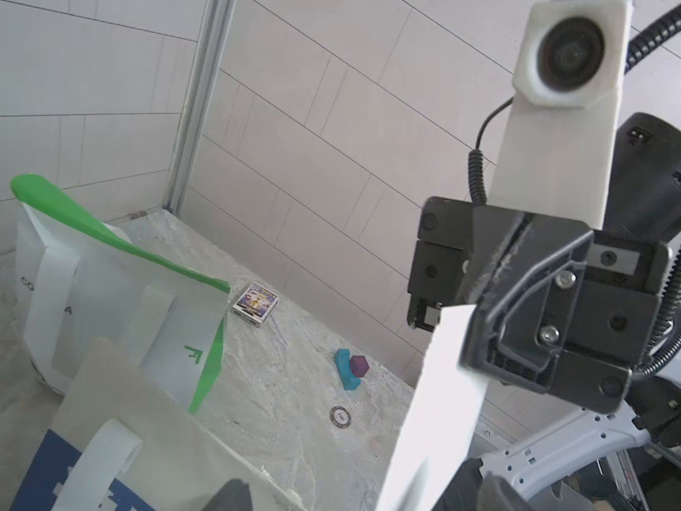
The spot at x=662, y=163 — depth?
Maybe 20.1 centimetres.
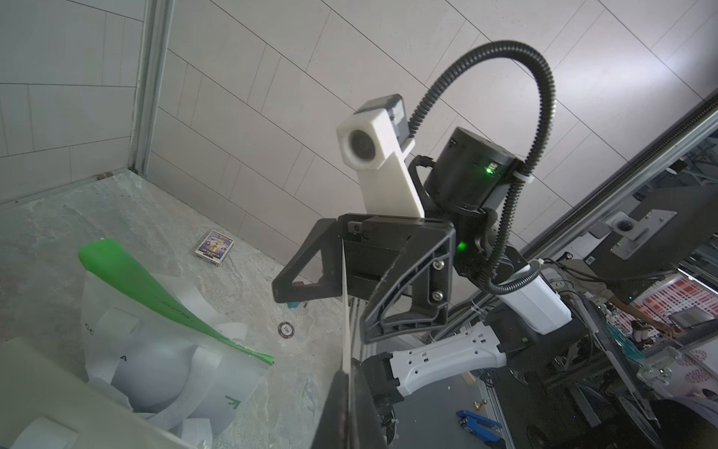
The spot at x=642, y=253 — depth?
Maybe 47.7 centimetres.
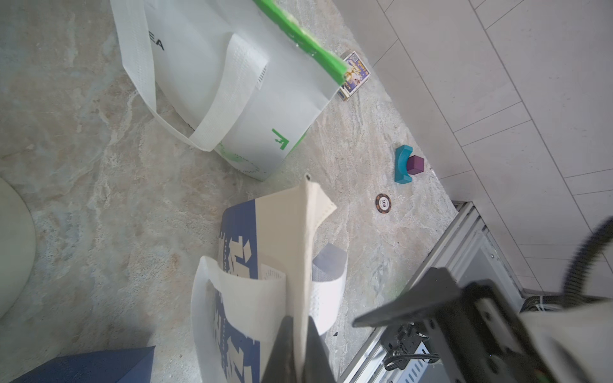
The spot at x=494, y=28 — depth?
Maybe 35.8 centimetres.
